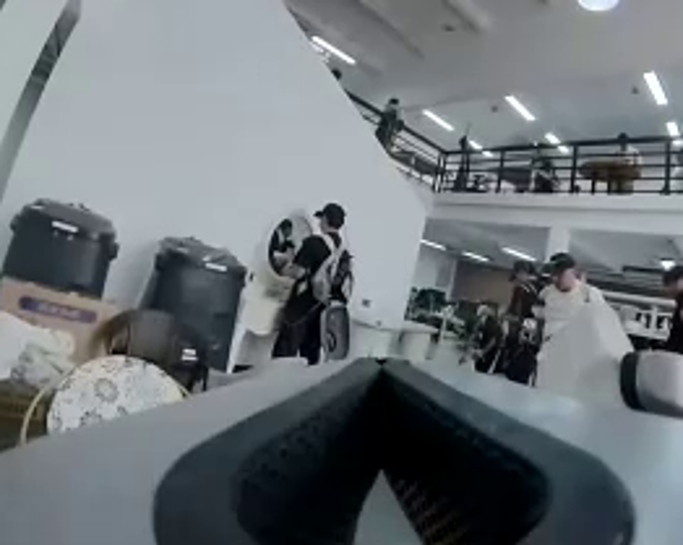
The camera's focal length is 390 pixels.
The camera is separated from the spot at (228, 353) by 251 centimetres.
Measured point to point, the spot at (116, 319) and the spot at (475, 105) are 779 centimetres apart.
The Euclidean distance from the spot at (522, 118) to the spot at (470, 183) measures 229 centimetres.
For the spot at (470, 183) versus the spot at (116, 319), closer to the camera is the spot at (116, 319).
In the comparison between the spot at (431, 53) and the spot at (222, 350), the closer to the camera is the spot at (222, 350).
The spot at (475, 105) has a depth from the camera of 748 centimetres.
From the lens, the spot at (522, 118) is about 749 centimetres away.
